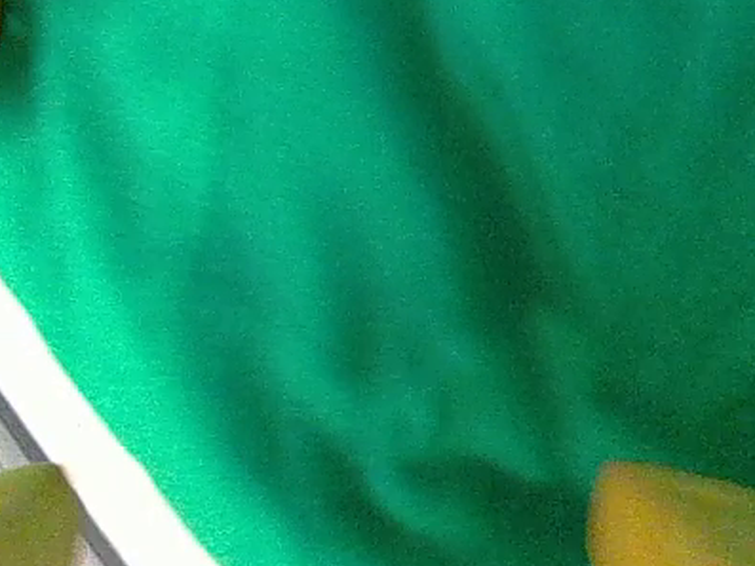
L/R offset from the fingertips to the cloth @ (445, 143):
right by 17 millimetres
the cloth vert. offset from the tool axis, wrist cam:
up by 33 millimetres
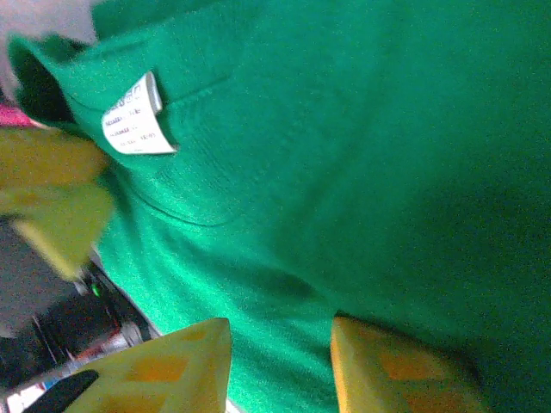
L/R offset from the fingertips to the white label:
left by 44 millimetres
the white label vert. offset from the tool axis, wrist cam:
up by 52 millimetres
